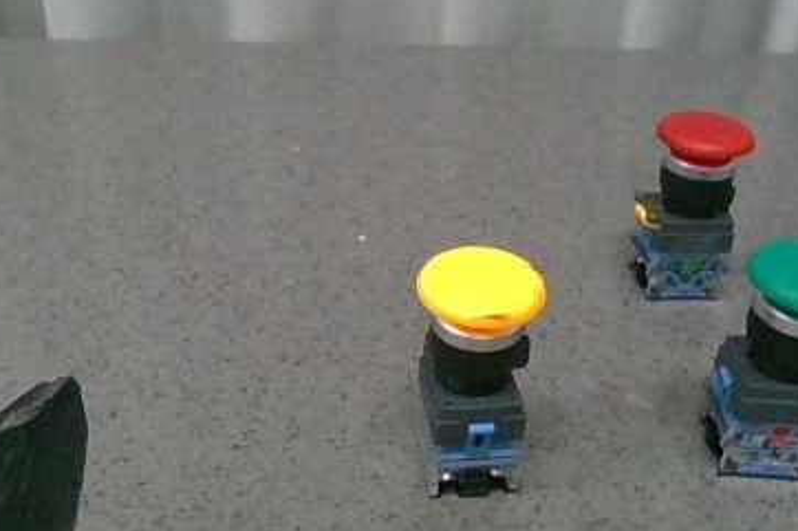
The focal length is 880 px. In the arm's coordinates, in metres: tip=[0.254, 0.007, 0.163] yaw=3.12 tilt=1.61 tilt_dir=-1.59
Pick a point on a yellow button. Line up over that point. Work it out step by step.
Yellow button: pixel (479, 322)
Spot straight below the gripper: below the image
Gap right in the image ≈ 0.029 m
Gap up in the image ≈ 0.128 m
Image right, in the arm's axes = (cos(yaw), sin(yaw)) = (cos(3.12), sin(3.12)) = (-1.000, 0.022)
Image up, in the arm's axes = (-sin(yaw), cos(yaw)) = (-0.022, -1.000)
Move = gap right · image right + gap up · image up = 0.029 · (-1.000, 0.022) + 0.128 · (-0.022, -1.000) = (-0.032, -0.127) m
Goal = tip + move = (0.254, 0.007) + (-0.032, -0.127) = (0.222, -0.120) m
Length of the move = √((-0.032)² + (-0.127)²) = 0.131 m
Lined up before moving (within 0.02 m)? 0.131 ≥ 0.02, so no
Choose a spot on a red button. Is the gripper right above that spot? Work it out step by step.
Red button: pixel (693, 190)
Spot straight below the gripper: below the image
Gap right in the image ≈ 0.134 m
Gap up in the image ≈ 0.244 m
Image right, in the arm's axes = (cos(yaw), sin(yaw)) = (cos(3.12), sin(3.12)) = (-1.000, 0.022)
Image up, in the arm's axes = (-sin(yaw), cos(yaw)) = (-0.022, -1.000)
Move = gap right · image right + gap up · image up = 0.134 · (-1.000, 0.022) + 0.244 · (-0.022, -1.000) = (-0.139, -0.241) m
Goal = tip + move = (0.254, 0.007) + (-0.139, -0.241) = (0.115, -0.234) m
Length of the move = √((-0.139)² + (-0.241)²) = 0.278 m
Lined up (within 0.02 m)? 0.278 ≥ 0.02, so no
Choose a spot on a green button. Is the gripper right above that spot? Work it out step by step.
Green button: pixel (792, 333)
Spot straight below the gripper: below the image
Gap right in the image ≈ 0.127 m
Gap up in the image ≈ 0.138 m
Image right, in the arm's axes = (cos(yaw), sin(yaw)) = (cos(3.12), sin(3.12)) = (-1.000, 0.022)
Image up, in the arm's axes = (-sin(yaw), cos(yaw)) = (-0.022, -1.000)
Move = gap right · image right + gap up · image up = 0.127 · (-1.000, 0.022) + 0.138 · (-0.022, -1.000) = (-0.130, -0.135) m
Goal = tip + move = (0.254, 0.007) + (-0.130, -0.135) = (0.124, -0.128) m
Length of the move = √((-0.130)² + (-0.135)²) = 0.187 m
Lined up (within 0.02 m)? 0.187 ≥ 0.02, so no
